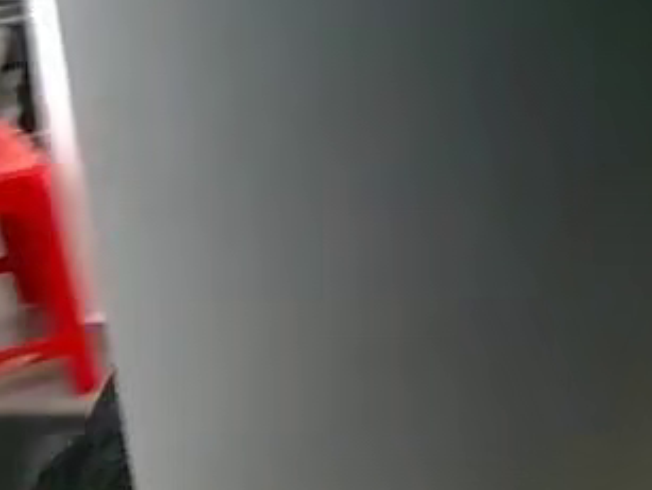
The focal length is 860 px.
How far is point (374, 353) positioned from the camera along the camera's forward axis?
1.96 inches

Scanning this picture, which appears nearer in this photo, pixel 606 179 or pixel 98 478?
pixel 606 179

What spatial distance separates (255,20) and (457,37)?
0.034 ft

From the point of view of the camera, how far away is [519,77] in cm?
4.2

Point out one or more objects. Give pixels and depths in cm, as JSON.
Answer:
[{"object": "leg", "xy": [538, 245], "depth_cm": 4.5}]

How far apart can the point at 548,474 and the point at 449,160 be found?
0.021 metres

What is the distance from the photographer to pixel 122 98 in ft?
0.164

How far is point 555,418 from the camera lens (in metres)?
0.049

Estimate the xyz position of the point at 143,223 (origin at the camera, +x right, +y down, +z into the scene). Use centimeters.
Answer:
(-1.1, -0.1, 5.3)

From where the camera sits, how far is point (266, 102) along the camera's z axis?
46 millimetres

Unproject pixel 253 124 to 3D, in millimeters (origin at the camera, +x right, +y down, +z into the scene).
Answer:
(-4, -7, 47)

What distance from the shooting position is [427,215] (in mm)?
46

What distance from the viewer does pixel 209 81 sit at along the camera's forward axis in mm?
47

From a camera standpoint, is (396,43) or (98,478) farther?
(98,478)

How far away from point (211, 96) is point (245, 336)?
0.049ft

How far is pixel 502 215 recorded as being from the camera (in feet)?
0.148

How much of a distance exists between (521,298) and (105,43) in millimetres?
28

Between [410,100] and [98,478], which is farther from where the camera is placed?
[98,478]
